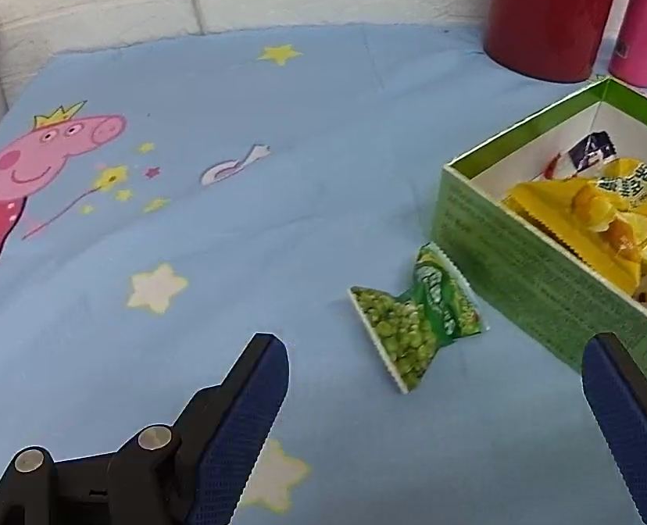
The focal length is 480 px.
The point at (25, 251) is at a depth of 307 millimeters.
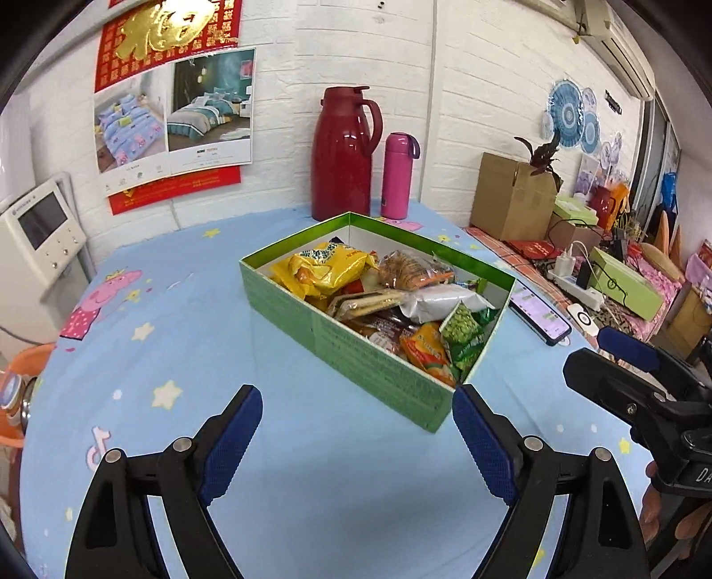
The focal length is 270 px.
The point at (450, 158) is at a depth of 674 millimeters.
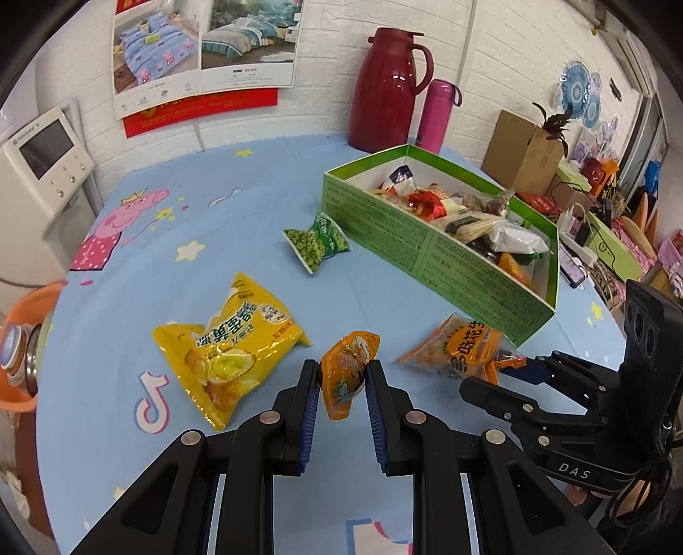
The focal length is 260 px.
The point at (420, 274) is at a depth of 270 millimeters.
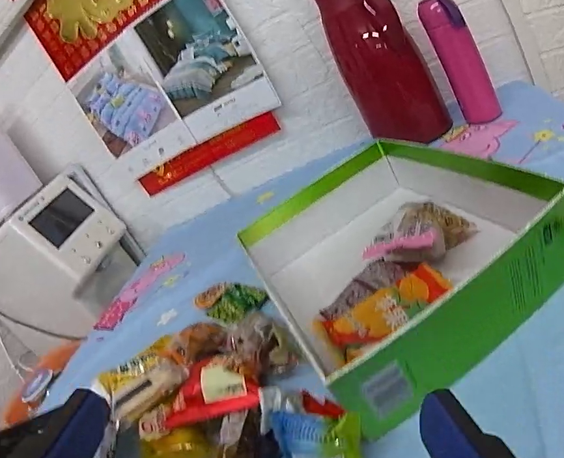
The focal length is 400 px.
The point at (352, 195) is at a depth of 481 millimeters.
